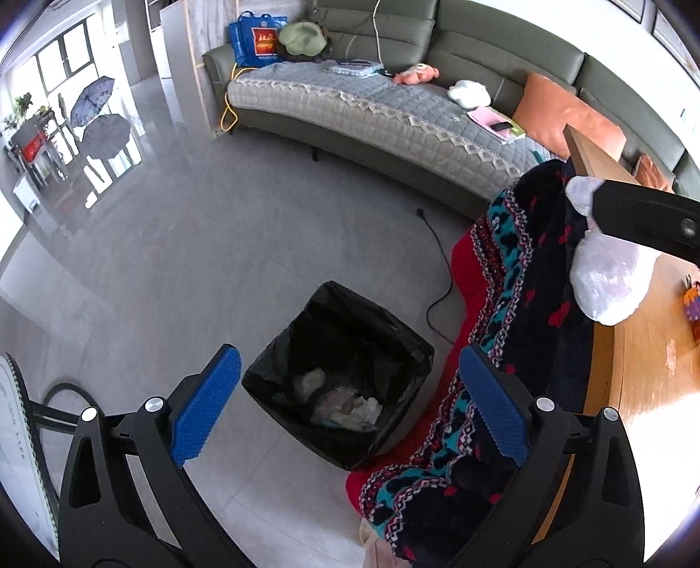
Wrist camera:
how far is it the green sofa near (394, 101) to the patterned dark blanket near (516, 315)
0.812 m
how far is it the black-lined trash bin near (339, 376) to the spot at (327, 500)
0.372 m
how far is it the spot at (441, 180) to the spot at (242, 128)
1.257 m
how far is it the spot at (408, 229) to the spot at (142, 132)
2.332 m
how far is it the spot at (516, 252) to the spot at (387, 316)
0.342 m
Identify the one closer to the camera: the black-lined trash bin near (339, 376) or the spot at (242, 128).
the black-lined trash bin near (339, 376)
